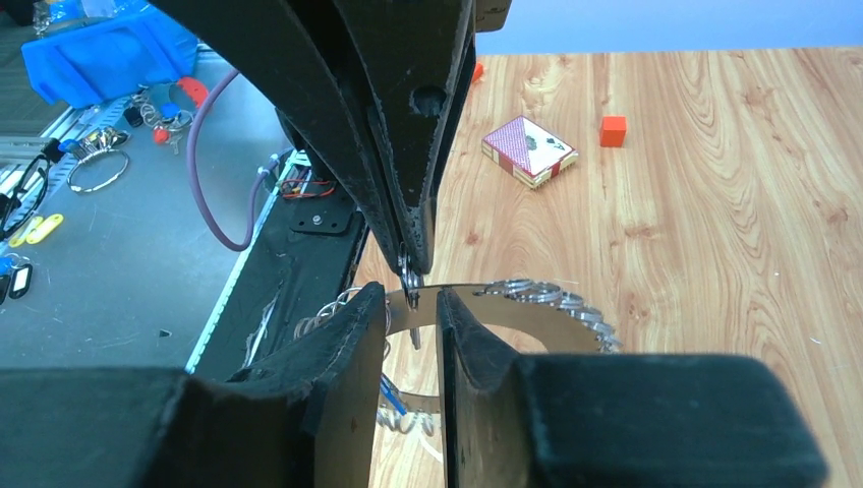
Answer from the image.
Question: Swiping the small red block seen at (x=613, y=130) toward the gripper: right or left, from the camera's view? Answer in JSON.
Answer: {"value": "left"}

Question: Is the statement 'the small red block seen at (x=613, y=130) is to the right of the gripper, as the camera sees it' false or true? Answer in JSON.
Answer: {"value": "true"}

